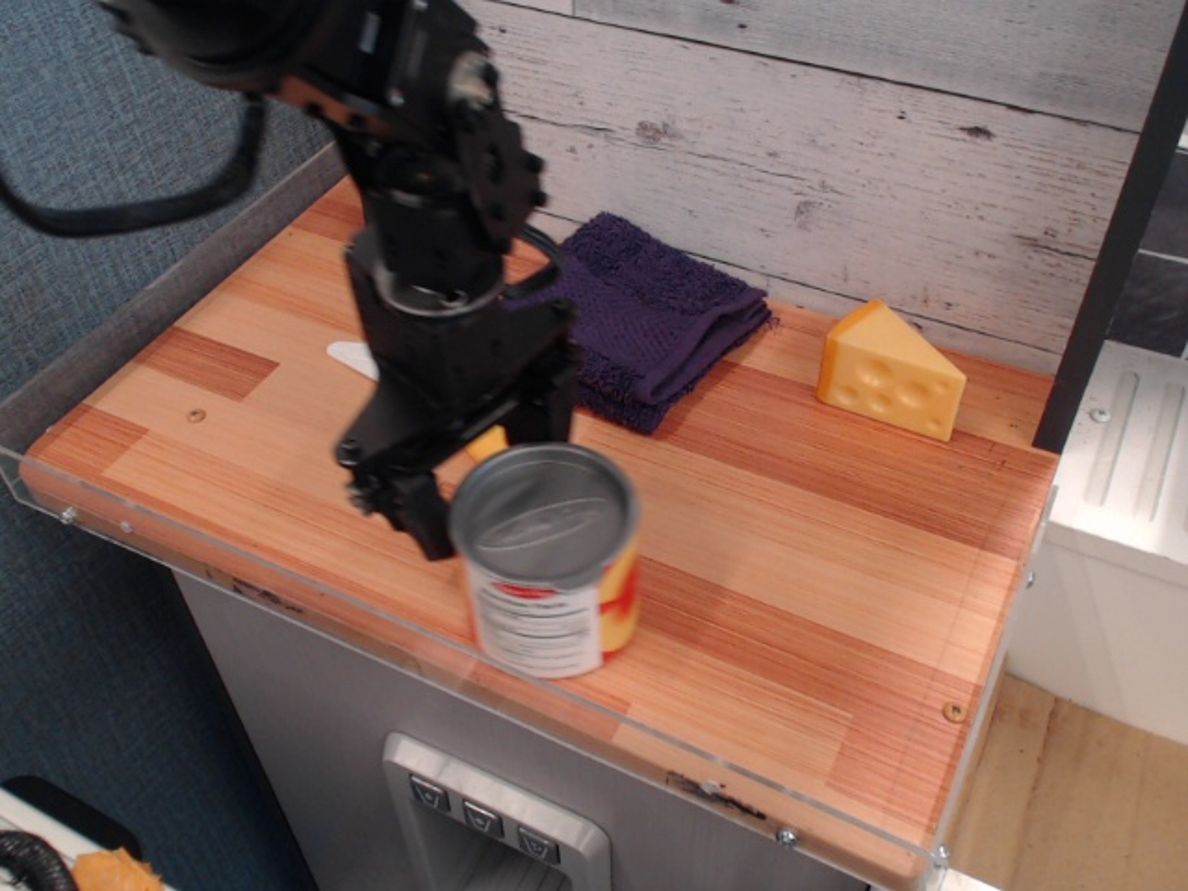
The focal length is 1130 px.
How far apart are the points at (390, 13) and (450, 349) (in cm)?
11.7
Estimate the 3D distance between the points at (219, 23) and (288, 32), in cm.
1.3
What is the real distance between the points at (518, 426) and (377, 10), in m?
0.20
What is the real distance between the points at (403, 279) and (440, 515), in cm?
8.9
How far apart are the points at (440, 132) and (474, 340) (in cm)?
8.6
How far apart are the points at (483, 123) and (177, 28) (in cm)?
9.7
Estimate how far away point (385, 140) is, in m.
0.34
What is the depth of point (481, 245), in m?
0.34
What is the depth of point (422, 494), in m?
0.38
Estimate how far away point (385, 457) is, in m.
0.37
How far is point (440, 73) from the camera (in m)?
0.28
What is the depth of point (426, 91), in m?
0.27
